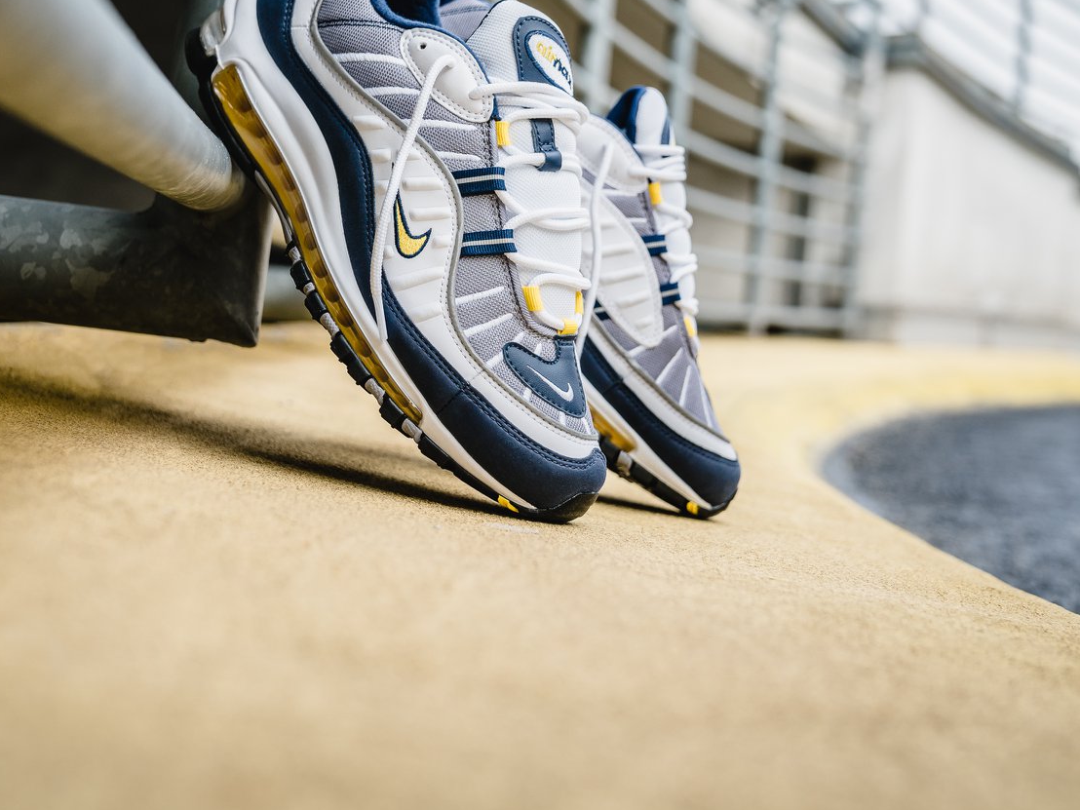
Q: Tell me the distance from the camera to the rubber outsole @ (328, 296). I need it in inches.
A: Roughly 21.5 inches.
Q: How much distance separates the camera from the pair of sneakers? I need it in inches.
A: Roughly 21.8 inches.
